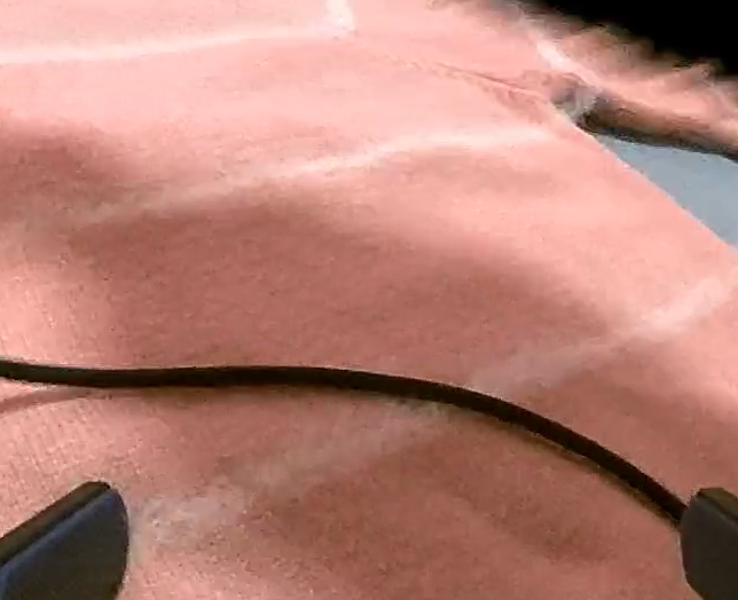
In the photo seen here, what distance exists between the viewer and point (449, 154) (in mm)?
301

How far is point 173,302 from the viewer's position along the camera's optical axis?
213mm

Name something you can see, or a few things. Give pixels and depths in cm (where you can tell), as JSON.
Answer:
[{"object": "salmon-pink knit sweater", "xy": [96, 206], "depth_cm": 23.1}, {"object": "black cable", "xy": [68, 376]}]

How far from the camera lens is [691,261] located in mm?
286

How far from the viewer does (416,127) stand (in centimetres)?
30.9

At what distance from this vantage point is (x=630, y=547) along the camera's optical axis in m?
0.188

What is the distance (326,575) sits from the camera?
0.164 m

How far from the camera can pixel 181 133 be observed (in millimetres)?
269

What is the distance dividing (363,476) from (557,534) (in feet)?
0.153

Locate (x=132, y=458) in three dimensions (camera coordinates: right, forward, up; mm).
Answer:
(-50, 173, -33)

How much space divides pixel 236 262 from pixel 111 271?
35 mm

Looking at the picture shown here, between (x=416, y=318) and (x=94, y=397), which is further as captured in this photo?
(x=416, y=318)

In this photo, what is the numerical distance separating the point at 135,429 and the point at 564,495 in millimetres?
100

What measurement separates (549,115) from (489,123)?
0.033m

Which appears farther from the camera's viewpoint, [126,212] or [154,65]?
[154,65]

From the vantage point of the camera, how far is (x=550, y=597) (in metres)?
0.173

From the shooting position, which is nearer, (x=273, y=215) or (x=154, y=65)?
(x=273, y=215)

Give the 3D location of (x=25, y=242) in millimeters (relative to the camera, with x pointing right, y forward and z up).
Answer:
(-91, 213, 15)
